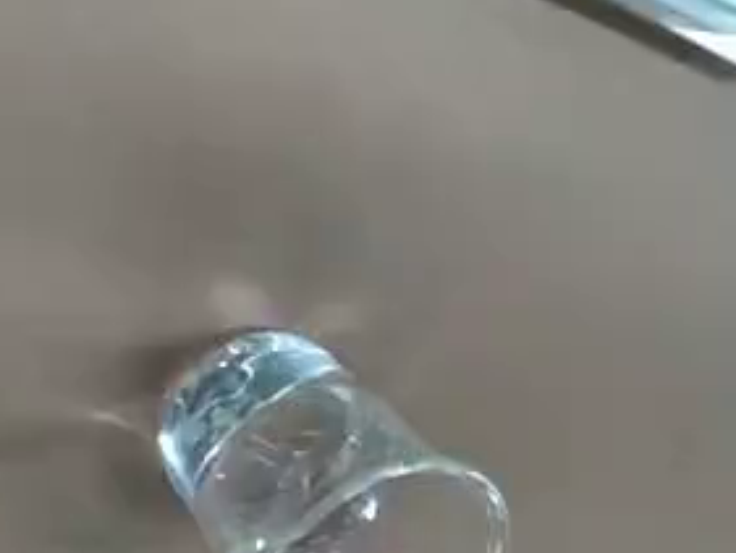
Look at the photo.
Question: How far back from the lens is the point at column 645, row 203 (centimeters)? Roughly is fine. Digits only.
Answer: 31

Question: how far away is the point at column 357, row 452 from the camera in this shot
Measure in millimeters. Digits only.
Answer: 229

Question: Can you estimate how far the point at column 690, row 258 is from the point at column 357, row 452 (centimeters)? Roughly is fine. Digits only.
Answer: 15

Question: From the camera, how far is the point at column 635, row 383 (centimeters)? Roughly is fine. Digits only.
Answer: 34

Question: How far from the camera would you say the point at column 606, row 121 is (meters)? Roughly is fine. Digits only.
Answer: 0.29

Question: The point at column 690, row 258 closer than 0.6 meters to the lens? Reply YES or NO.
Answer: YES

